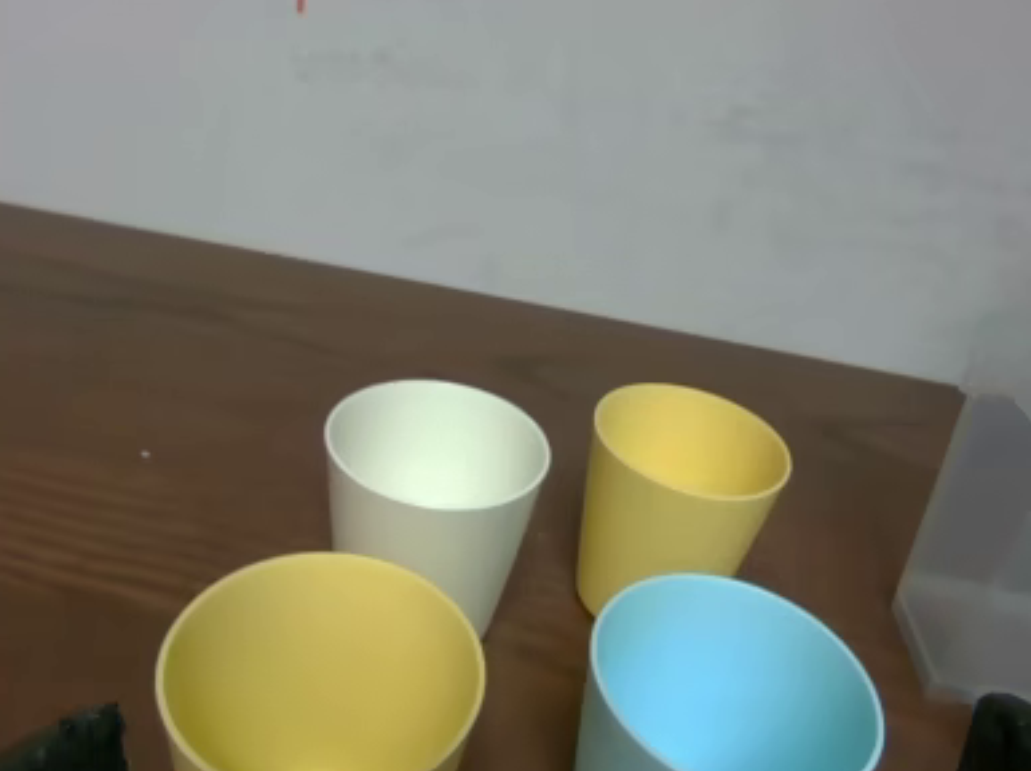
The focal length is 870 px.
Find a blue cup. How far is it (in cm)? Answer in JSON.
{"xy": [732, 718], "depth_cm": 27.1}
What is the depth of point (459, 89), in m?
0.529
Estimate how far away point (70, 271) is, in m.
0.537
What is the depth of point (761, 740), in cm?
26.6
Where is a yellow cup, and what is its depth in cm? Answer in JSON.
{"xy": [692, 459], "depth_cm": 35.8}
